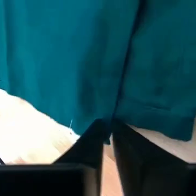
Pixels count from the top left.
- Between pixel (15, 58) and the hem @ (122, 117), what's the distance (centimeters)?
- Roughly 11.2 cm.
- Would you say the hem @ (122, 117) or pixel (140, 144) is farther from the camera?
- The hem @ (122, 117) lies farther out.
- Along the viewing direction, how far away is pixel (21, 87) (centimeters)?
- It's 16.8 cm away.
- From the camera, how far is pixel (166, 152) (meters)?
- The depth is 0.067 m.
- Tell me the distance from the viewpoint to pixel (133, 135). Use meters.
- I'd say 0.081 m.
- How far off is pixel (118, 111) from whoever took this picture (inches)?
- Estimated at 4.1 in.
